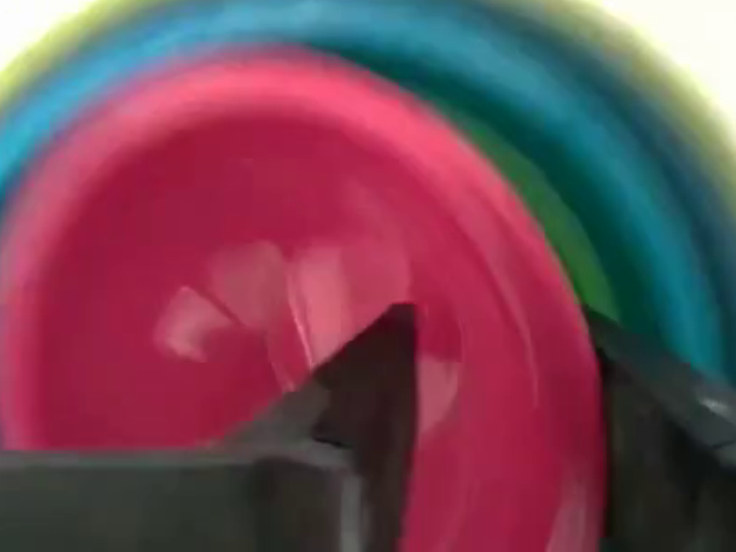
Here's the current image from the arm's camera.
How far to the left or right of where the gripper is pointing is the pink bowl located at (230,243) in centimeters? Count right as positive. -5.0
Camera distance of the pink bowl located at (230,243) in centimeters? 11.6
